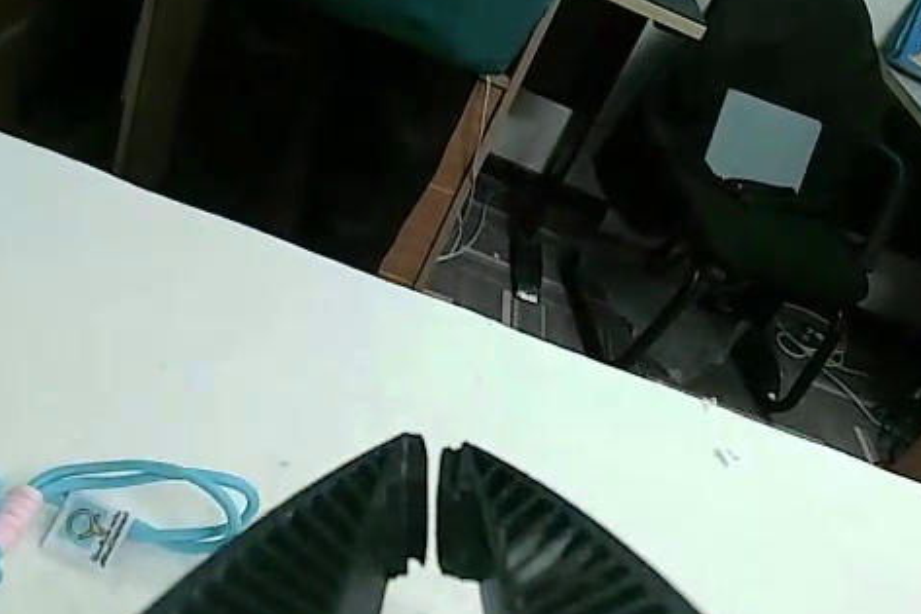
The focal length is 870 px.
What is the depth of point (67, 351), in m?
0.453
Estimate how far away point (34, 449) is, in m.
0.402
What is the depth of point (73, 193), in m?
0.553
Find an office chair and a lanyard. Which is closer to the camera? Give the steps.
Office chair: at (789, 28), depth ≈ 224.1 cm
Lanyard: at (168, 537), depth ≈ 39.5 cm
Comparison: 39.5 < 224.1
Closer: lanyard
